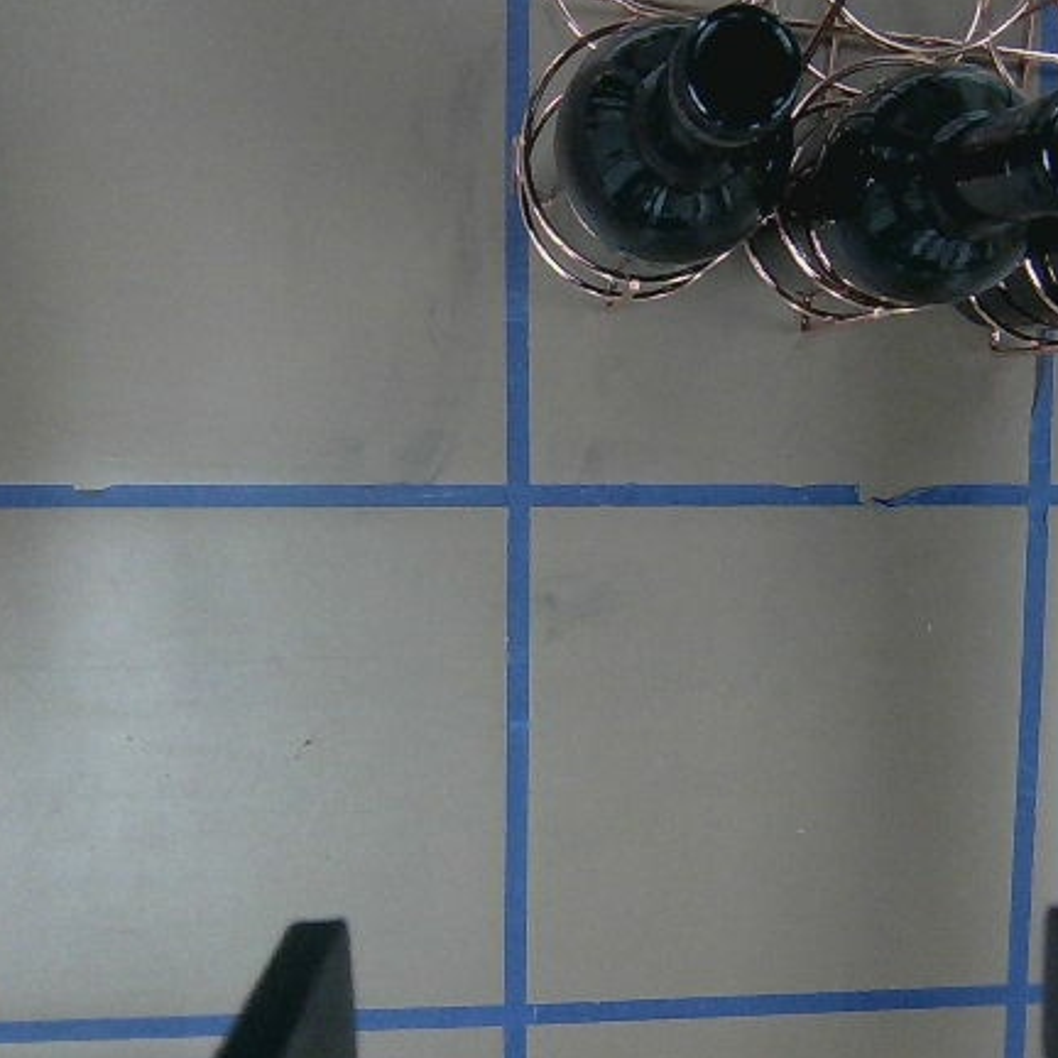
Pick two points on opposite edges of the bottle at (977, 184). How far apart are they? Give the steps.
Physical span: about 6.4 cm
Edges: (902, 77), (1023, 250)
Span in pixels = sqrt((1023 - 902)^2 + (250 - 77)^2) = 211 px
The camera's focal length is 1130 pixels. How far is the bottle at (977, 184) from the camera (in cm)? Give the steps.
Depth = focal length * physical span / span in pixels = 1130 * 6.4 / 211 = 34.3 cm
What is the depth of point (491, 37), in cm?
48.2
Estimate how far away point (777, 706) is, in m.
0.517
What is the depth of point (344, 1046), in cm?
14.0
